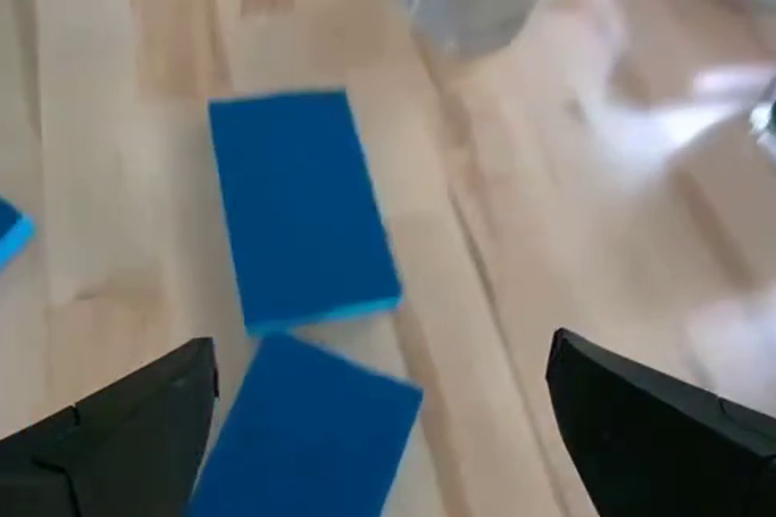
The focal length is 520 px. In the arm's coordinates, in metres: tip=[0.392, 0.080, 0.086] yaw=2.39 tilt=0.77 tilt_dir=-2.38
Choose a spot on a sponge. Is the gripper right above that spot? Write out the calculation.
Sponge: at (300, 462)
Where the gripper would land: (360, 420)
Gap right in the image ≈ -0.020 m
Gap up in the image ≈ -0.015 m
Image right, in the arm's axes = (cos(yaw), sin(yaw)) = (cos(2.39), sin(2.39)) = (-0.731, 0.683)
Image up, in the arm's axes = (-sin(yaw), cos(yaw)) = (-0.683, -0.731)
Move = gap right × image right + gap up × image up = -0.020 × (-0.731, 0.683) + (-0.015) × (-0.683, -0.731) = (0.025, -0.003) m
Target = tip + move = (0.392, 0.080) + (0.025, -0.003) = (0.417, 0.077) m
Length of the move = √(0.025² + (-0.003)²) = 0.025 m
Lined up (within 0.02 m)? 0.025 ≥ 0.02, so no
